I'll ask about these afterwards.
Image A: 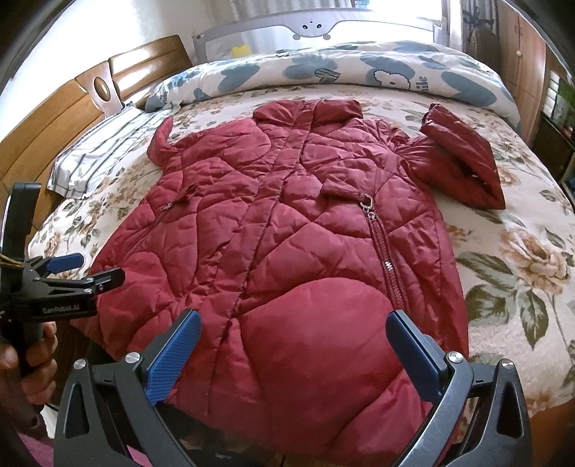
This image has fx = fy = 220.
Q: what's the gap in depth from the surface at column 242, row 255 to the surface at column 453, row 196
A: ~0.037 meters
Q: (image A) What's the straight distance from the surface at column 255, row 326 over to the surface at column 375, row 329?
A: ~0.092 meters
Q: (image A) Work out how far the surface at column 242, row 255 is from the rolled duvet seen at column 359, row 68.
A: ~0.663 meters
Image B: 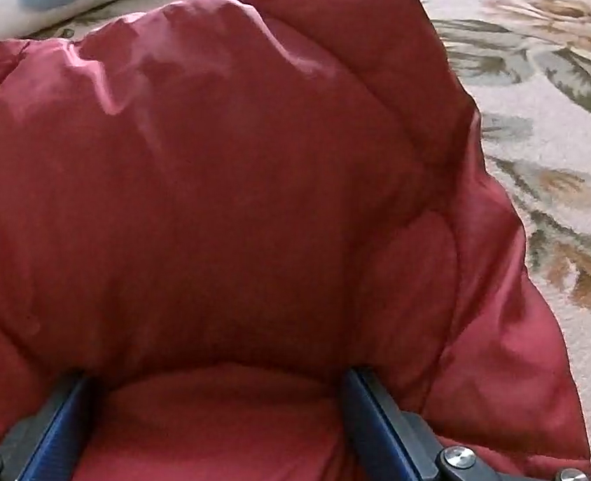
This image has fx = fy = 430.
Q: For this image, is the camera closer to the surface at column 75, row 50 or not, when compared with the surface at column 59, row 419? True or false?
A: false
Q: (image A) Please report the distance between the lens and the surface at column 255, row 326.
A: ~0.163 meters
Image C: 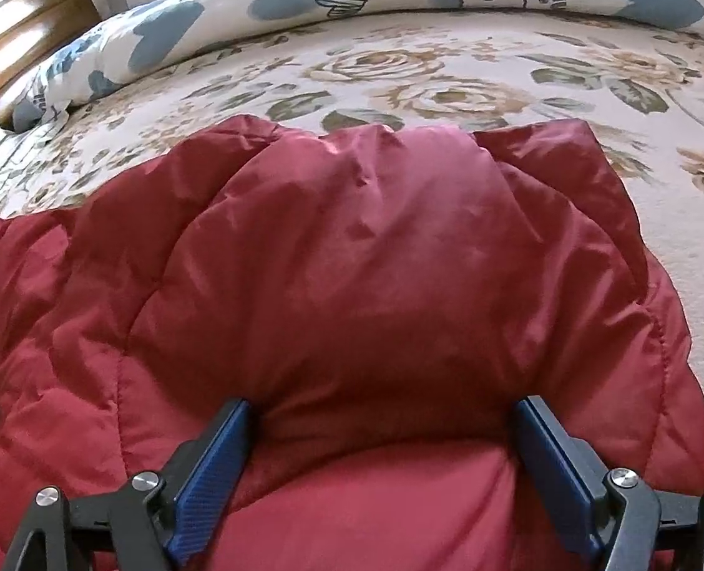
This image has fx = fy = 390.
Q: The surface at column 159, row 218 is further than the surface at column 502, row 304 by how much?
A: ~0.038 meters
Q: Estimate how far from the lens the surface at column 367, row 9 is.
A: ~0.552 meters
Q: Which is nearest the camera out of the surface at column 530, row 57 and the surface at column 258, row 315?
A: the surface at column 258, row 315
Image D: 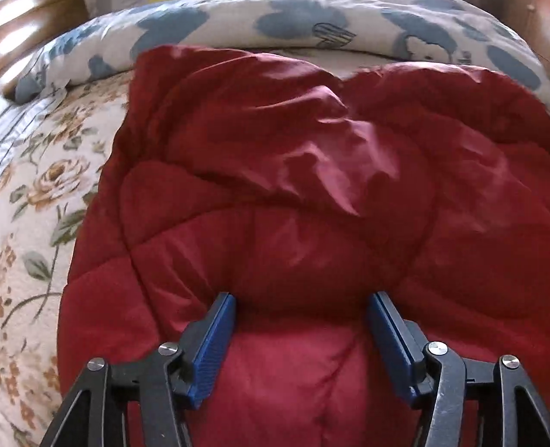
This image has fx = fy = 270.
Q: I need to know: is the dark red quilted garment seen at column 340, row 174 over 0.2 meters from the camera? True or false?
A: false
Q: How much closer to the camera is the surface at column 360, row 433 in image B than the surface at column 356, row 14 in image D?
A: 0.461 meters
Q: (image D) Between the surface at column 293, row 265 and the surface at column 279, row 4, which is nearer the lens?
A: the surface at column 293, row 265
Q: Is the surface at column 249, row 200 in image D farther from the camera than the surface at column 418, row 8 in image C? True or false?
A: false
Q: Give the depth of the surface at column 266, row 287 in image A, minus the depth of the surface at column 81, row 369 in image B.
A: 0.085 meters
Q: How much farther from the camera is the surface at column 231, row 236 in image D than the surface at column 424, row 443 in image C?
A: 0.023 meters
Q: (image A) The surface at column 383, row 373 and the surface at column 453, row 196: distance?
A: ~0.250 meters
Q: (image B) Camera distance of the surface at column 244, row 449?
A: ~0.101 meters
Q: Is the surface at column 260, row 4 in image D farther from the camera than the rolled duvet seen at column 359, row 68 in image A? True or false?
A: true
